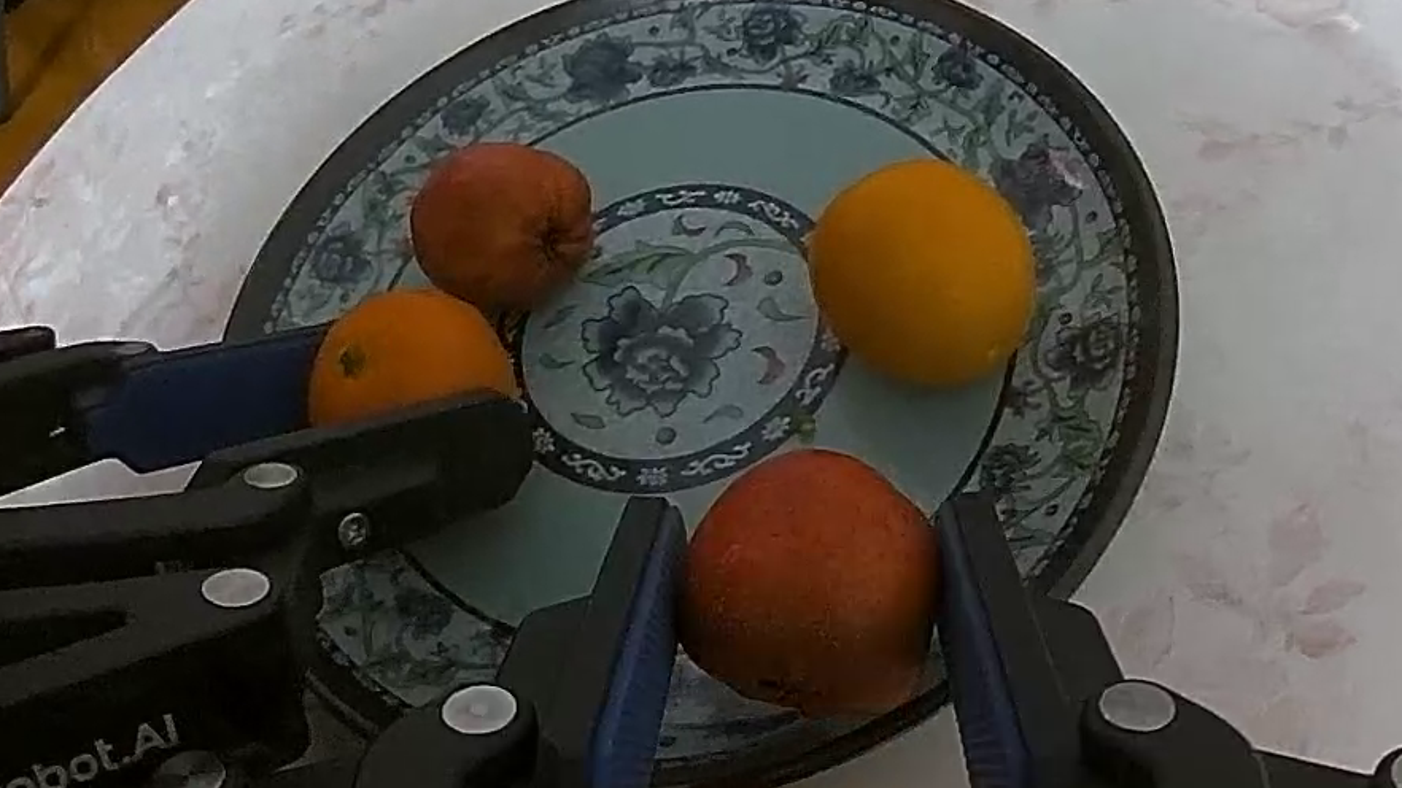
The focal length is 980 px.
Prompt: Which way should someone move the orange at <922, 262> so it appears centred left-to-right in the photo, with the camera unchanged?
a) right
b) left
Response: b

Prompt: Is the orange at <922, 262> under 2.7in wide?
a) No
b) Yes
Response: b

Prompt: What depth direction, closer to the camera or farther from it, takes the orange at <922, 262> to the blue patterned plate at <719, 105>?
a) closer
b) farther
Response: b

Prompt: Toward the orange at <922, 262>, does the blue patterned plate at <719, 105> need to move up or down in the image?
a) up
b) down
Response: b

